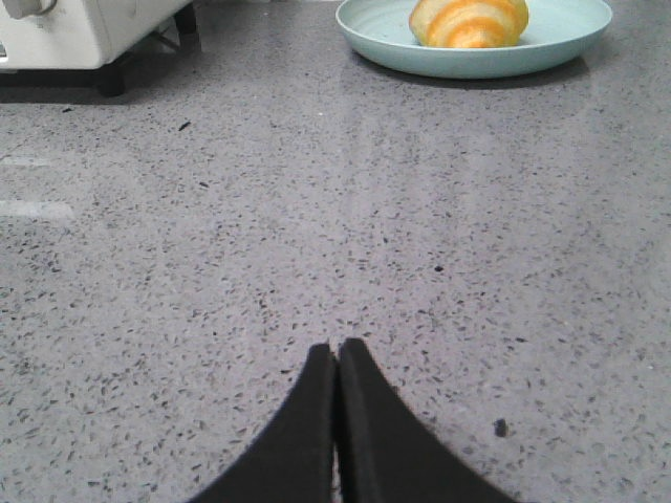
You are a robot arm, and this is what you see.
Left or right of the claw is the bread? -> Right
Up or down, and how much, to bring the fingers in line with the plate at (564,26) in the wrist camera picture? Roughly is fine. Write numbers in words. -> Up: nine centimetres
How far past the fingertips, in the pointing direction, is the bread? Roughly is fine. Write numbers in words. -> Twenty-nine centimetres
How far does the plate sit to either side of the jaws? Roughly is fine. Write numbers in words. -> Right: eighteen centimetres
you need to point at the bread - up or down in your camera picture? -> Up
